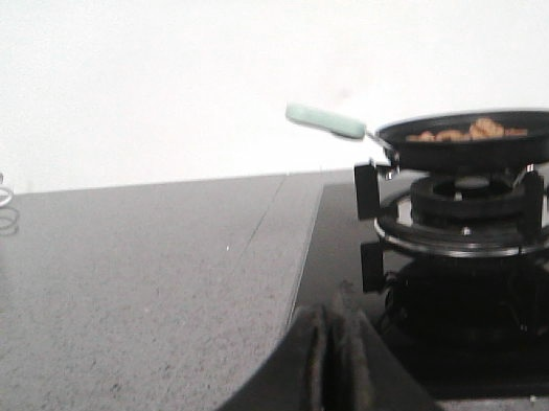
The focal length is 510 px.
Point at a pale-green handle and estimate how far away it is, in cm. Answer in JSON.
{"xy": [305, 115], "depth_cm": 38.5}
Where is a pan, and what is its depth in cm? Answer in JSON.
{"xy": [528, 151], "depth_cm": 35.1}
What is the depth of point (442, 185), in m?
0.449
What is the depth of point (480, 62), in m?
0.677
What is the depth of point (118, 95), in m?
0.708
